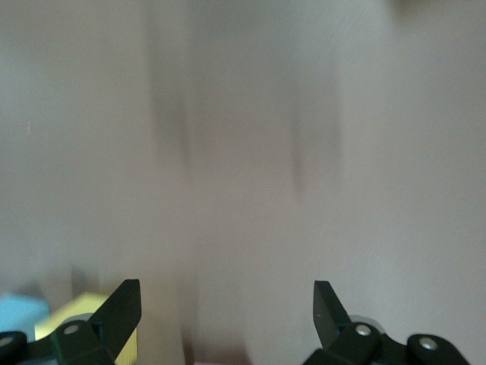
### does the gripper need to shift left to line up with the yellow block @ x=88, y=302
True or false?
True.

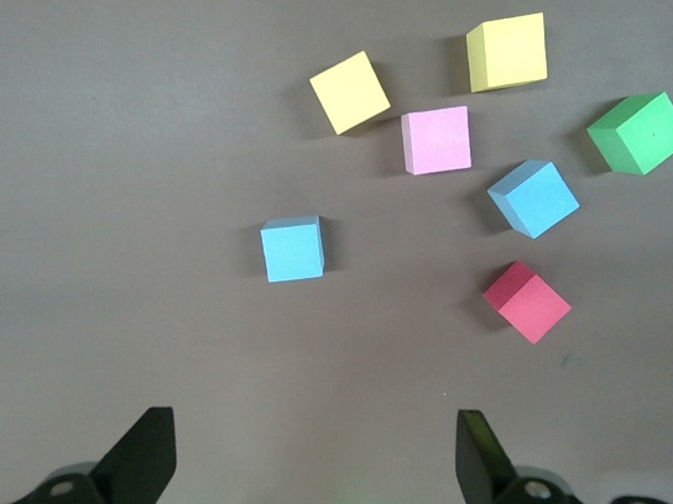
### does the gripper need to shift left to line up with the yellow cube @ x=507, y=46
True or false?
False.

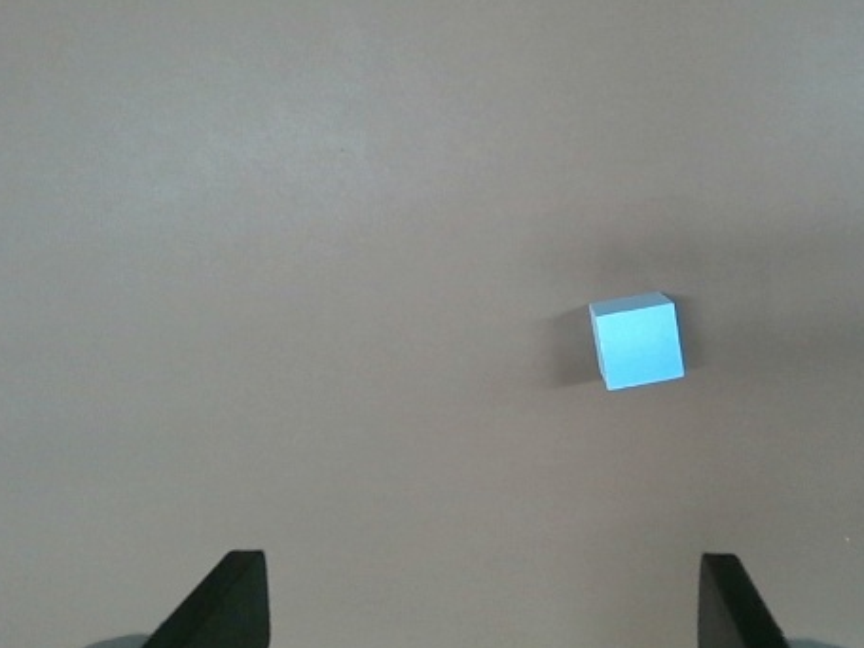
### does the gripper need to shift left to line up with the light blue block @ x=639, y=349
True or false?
False.

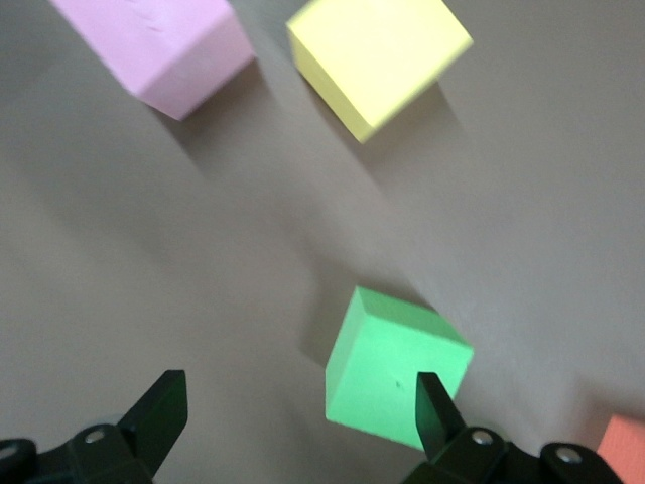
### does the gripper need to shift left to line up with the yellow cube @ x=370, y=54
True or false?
False.

